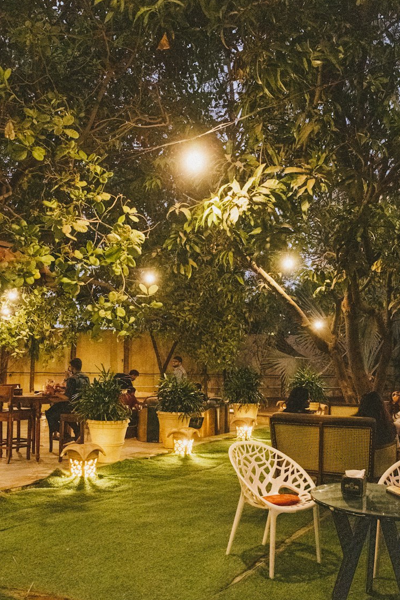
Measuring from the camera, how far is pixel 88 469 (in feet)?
21.3

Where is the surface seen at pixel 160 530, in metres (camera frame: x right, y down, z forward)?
(-0.34, 1.97, 4.56)

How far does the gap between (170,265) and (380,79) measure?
3.16 m

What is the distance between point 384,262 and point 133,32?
11.1ft

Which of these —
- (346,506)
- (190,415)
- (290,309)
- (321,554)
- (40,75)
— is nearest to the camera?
(346,506)

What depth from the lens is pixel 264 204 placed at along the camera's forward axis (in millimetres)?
4089

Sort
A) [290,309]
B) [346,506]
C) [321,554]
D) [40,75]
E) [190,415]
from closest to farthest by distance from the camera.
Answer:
[346,506]
[321,554]
[40,75]
[290,309]
[190,415]

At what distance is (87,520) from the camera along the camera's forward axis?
4.83 m

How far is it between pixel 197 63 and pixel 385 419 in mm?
4928

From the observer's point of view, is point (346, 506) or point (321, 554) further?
point (321, 554)

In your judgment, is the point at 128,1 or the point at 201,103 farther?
the point at 201,103

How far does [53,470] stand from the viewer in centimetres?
700

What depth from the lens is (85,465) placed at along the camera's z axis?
21.1 feet

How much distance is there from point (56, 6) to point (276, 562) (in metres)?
5.99

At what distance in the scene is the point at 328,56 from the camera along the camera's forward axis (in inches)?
149

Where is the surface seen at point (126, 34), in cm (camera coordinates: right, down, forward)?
(-73, -261, 558)

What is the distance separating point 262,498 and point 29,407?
241 inches

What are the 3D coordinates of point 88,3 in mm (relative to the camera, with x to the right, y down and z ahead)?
(-1131, -2995, 5742)

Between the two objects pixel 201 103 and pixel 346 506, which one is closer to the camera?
pixel 346 506

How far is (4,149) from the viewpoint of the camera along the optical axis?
6.47 m

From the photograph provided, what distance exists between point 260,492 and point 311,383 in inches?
214

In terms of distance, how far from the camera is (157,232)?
10.2 metres

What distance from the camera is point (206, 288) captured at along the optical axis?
406 inches
